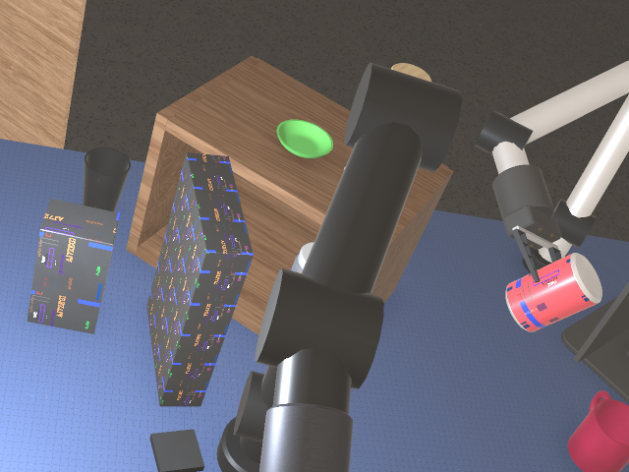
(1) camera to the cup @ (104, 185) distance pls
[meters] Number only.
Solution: 1.35
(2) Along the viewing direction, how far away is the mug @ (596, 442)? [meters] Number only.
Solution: 1.29
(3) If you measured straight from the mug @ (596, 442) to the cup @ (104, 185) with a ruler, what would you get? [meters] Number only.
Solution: 0.79
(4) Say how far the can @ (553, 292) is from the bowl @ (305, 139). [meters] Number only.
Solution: 0.39
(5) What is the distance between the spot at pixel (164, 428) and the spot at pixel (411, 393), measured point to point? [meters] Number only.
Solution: 0.37
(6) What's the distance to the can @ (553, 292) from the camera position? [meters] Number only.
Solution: 1.22
